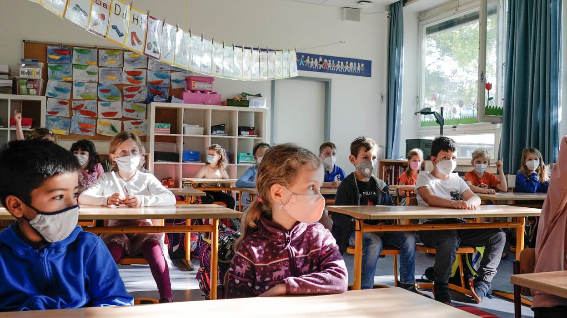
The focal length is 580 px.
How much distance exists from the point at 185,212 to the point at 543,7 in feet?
14.9

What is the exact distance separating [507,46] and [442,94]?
183cm

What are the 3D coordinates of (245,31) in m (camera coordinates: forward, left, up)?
(8.10, 0.52, 1.77)

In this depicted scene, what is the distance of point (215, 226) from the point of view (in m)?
3.21

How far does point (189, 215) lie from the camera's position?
9.83ft

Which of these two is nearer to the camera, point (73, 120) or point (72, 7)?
point (72, 7)

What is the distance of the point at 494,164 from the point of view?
6.72m

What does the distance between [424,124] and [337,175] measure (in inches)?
104

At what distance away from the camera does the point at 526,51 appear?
606 centimetres

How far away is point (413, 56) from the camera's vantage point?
872 centimetres

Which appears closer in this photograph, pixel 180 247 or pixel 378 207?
pixel 378 207

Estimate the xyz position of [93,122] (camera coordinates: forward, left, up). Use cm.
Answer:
(749, 239, 47)

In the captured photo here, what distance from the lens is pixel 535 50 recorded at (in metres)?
5.88

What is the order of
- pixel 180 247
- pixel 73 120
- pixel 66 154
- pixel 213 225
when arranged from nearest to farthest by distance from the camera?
1. pixel 66 154
2. pixel 213 225
3. pixel 180 247
4. pixel 73 120

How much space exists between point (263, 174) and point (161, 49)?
302cm

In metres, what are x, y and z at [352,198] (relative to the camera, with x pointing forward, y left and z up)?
(3.90, -0.47, -0.27)

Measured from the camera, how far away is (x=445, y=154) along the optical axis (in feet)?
12.8

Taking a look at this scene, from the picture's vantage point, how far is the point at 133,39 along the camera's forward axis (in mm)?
4207

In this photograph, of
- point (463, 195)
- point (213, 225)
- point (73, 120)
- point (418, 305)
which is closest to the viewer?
point (418, 305)

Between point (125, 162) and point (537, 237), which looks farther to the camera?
point (125, 162)

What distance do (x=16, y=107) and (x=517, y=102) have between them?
5.79 m

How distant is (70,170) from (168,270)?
66.7 inches

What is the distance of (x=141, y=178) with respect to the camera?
3627mm
